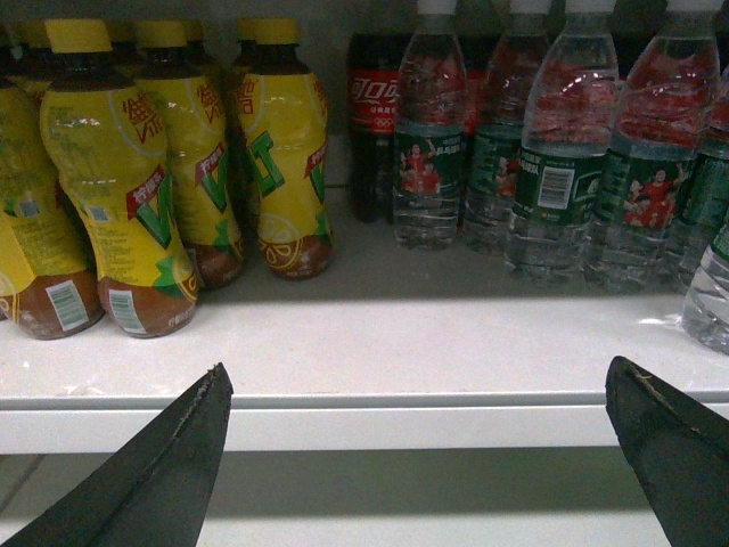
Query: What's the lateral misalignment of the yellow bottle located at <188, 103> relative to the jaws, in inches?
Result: left by 5.3 in
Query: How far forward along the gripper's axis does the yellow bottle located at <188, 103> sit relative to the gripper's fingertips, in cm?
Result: roughly 26.0 cm
